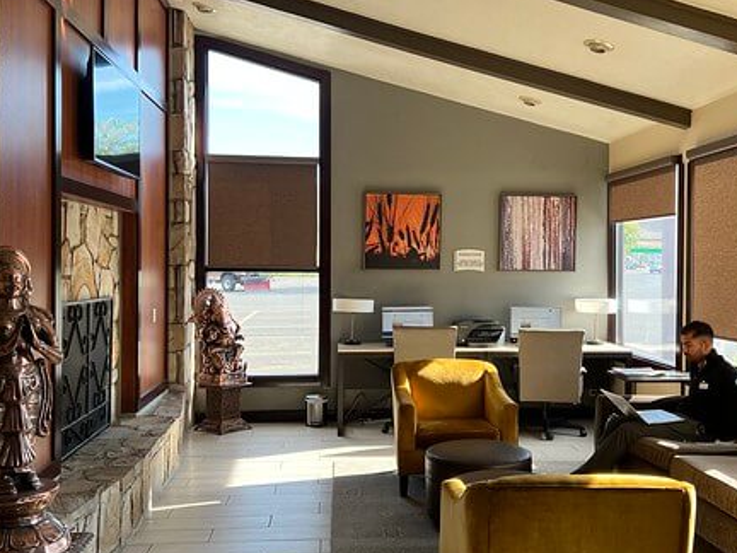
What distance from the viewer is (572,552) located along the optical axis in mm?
2381

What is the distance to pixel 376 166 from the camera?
7.51 metres

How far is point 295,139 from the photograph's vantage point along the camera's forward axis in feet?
24.6

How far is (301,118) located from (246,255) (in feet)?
4.57

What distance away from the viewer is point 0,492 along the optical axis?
249 cm

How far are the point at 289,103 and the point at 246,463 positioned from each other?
11.3 ft

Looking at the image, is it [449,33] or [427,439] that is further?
[449,33]

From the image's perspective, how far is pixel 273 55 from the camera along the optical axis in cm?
746

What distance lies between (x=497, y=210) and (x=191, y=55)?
3169 mm

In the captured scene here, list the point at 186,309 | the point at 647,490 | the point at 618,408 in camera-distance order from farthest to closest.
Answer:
the point at 186,309 → the point at 618,408 → the point at 647,490

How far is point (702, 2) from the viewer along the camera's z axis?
4170mm

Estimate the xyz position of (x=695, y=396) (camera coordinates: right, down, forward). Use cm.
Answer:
(191, 70, 453)

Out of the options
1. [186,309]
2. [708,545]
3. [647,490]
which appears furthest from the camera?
[186,309]

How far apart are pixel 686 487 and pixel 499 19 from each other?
3683 millimetres

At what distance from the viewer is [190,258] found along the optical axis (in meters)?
7.10

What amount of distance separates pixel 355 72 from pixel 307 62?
46 cm

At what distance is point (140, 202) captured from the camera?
18.9ft

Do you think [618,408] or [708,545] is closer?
[708,545]

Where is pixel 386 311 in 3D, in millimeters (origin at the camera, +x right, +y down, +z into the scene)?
(170, 325, 7353)

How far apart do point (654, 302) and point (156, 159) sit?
434 cm

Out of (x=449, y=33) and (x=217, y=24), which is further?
(x=217, y=24)

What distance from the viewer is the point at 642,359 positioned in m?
6.73

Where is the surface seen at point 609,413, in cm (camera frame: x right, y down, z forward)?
(165, 94, 533)
